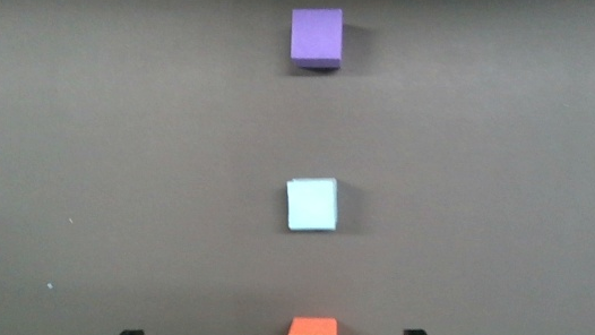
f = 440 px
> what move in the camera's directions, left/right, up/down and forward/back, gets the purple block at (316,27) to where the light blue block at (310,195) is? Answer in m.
left by 0.006, down by 0.208, forward by 0.027
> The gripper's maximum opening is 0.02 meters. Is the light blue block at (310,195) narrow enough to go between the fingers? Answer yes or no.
No
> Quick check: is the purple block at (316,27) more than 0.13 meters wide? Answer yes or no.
No
